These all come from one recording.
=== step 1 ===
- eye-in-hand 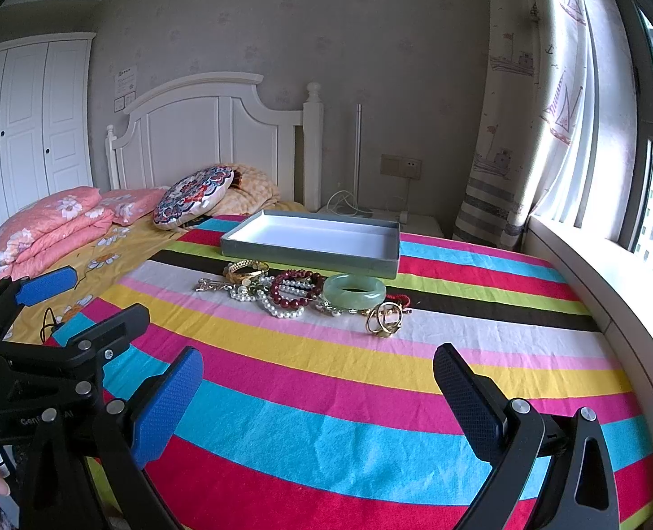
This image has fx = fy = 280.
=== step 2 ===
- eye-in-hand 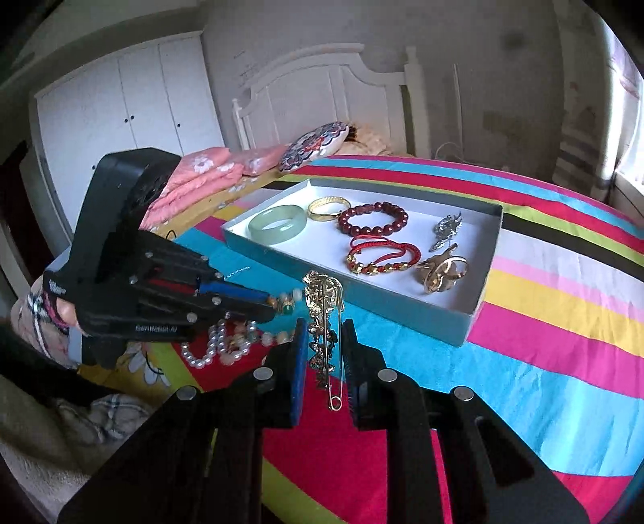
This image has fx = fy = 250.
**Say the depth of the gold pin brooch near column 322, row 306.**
12.8 centimeters

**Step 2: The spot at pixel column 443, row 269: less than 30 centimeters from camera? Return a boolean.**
True

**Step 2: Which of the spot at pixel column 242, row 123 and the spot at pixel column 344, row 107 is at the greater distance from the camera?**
The spot at pixel column 242, row 123

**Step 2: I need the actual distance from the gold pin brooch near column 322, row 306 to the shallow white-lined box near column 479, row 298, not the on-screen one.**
9.6 centimeters

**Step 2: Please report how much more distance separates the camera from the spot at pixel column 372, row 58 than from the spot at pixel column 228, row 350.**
72.6 centimeters

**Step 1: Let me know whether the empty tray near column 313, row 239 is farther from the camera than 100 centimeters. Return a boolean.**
False

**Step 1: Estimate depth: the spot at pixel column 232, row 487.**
14.2 centimeters

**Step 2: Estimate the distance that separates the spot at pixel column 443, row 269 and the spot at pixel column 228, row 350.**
17.2 centimeters

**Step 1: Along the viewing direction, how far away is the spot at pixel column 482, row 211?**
80.0 centimeters

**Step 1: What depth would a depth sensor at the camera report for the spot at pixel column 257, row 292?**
34.6 centimeters

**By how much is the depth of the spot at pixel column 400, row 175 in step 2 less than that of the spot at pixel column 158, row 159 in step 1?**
92.0 centimeters

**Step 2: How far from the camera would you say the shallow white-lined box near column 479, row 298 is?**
13.0 centimeters

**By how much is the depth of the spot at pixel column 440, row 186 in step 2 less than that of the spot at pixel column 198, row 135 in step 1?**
86.6 centimeters

